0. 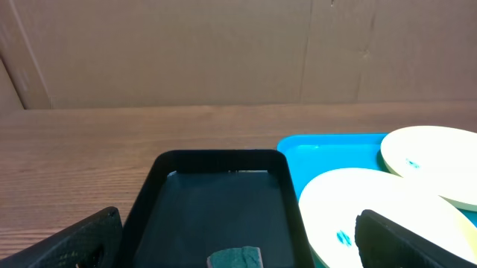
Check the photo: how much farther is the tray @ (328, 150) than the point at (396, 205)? 123 mm
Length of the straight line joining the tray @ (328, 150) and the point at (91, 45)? 564 mm
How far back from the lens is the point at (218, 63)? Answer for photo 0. 571 mm
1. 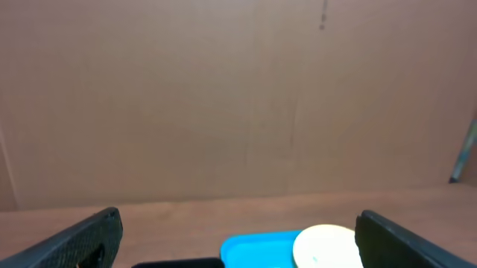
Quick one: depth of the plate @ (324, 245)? 573 mm
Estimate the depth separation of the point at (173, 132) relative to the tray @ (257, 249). 110 mm
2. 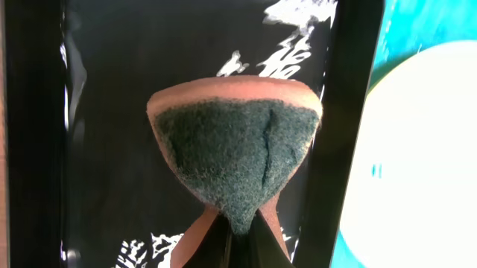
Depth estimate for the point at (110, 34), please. 149 mm
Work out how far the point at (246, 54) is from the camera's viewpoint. 163 mm
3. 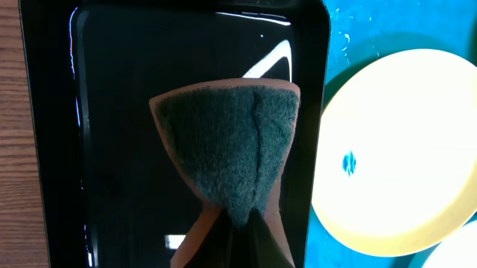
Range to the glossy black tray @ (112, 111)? 189 mm
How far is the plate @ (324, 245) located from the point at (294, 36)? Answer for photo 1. 537 mm
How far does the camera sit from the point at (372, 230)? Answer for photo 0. 85 mm
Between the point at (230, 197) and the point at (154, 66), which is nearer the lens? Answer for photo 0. the point at (230, 197)
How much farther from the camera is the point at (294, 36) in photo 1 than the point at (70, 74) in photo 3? 470 mm
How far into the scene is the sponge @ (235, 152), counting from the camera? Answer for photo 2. 70 mm
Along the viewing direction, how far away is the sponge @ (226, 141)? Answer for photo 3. 90 mm
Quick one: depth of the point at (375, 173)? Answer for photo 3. 226 mm
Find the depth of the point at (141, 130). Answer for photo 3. 195 mm
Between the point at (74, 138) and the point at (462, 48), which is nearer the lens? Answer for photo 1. the point at (74, 138)
